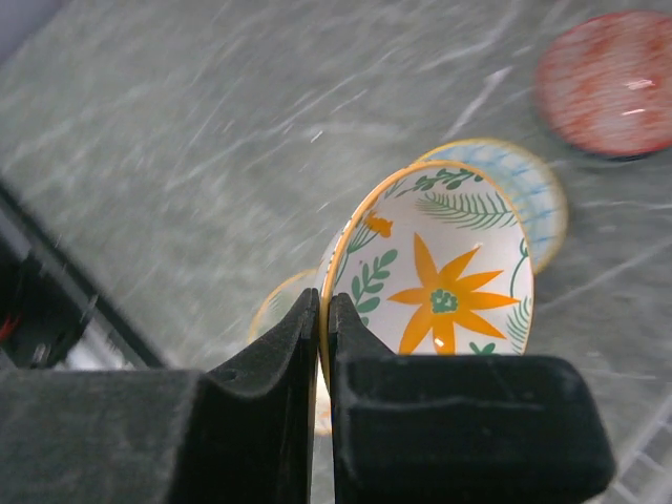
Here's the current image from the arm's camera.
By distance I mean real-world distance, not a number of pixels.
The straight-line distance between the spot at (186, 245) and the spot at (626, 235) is 40.5 cm.
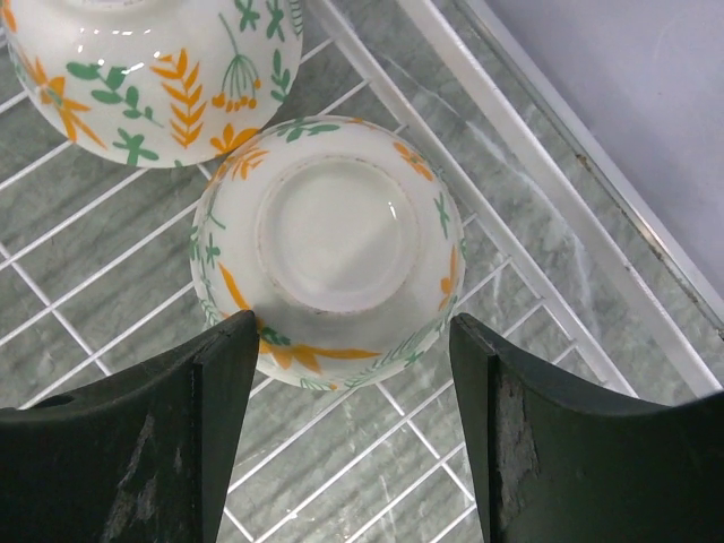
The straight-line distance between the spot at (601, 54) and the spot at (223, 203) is 24.1 cm.
